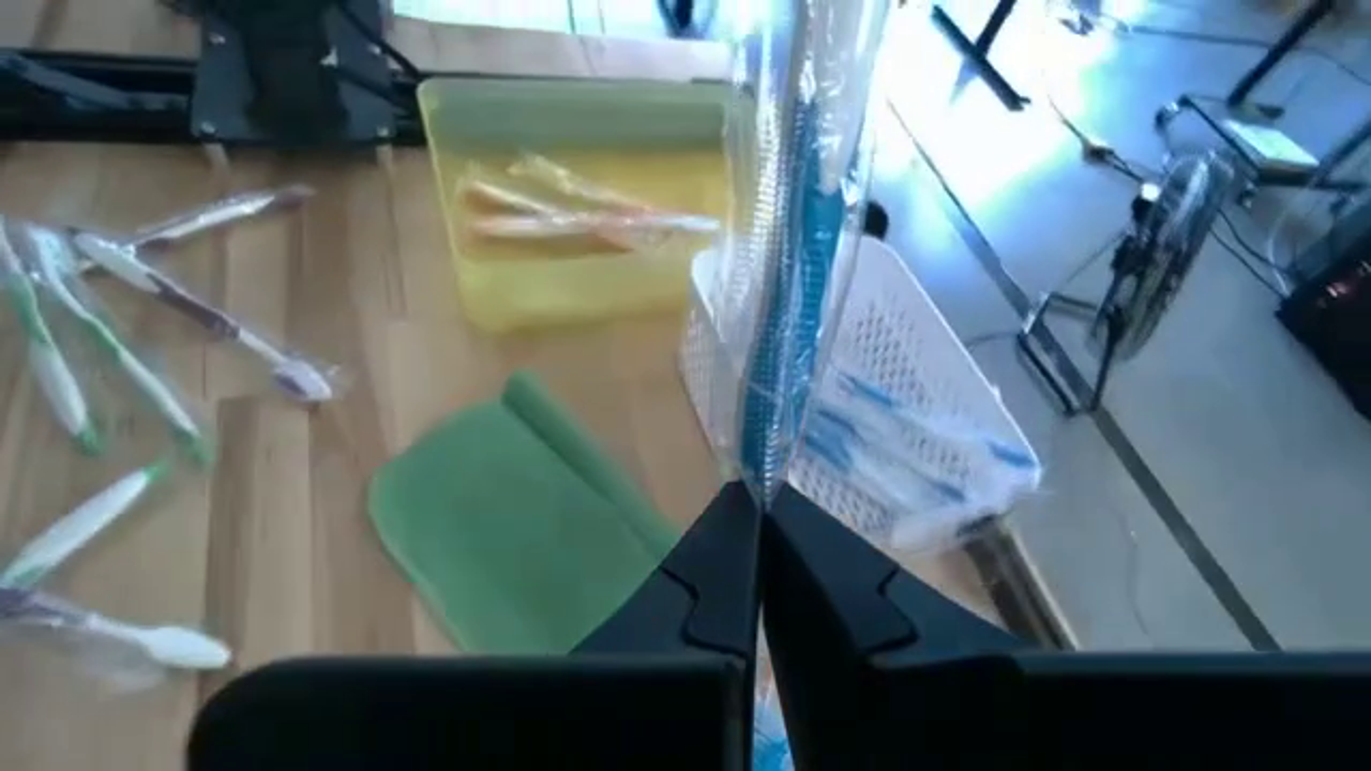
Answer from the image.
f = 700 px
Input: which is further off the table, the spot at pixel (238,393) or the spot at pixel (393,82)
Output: The spot at pixel (393,82)
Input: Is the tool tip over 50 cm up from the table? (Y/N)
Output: N
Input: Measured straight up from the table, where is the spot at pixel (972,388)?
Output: 7.7 cm
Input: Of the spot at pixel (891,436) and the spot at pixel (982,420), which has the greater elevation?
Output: The spot at pixel (982,420)
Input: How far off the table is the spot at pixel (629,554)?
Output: 1.6 cm
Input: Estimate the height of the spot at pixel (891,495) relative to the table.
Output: 1.8 cm
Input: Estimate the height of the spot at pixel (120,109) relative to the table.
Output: 2.0 cm
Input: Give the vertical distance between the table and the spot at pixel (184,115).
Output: 1.7 cm
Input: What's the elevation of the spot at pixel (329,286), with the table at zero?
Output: 0.0 cm
